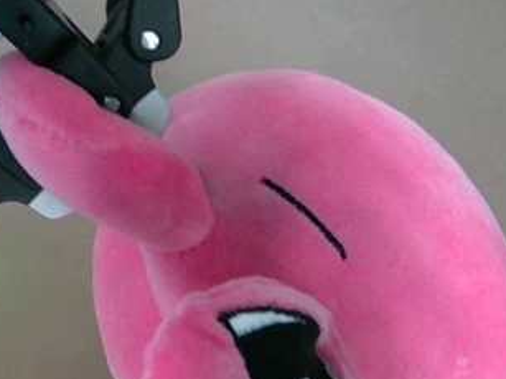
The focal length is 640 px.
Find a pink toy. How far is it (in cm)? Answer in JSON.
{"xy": [309, 284], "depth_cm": 15.9}
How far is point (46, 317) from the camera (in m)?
0.75
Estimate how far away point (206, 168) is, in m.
0.17
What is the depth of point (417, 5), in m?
0.61
